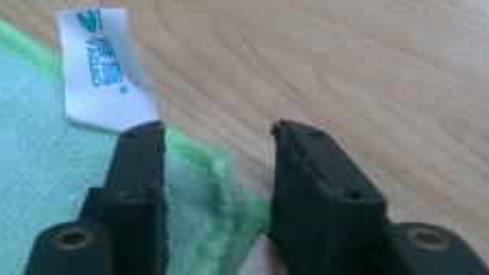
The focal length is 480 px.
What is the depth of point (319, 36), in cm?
13.4
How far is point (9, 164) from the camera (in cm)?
10.0
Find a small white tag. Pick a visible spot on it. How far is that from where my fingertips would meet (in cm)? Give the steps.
Where the fingertips would meet: pixel (217, 171), depth ~ 11.2 cm
Small white tag: pixel (108, 90), depth ~ 10.9 cm
Forward = object depth - fingertip depth = 10.9 - 11.2 = -0.3 cm
Right of the fingertips ~ -2.5 cm
Down from the fingertips ~ -1.9 cm
Total distance = sqrt(forward**2 + right**2 + down**2) = sqrt((-0.3)**2 + (-2.5)**2 + (-1.9)**2) = 3.2 cm
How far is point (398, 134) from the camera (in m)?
0.12
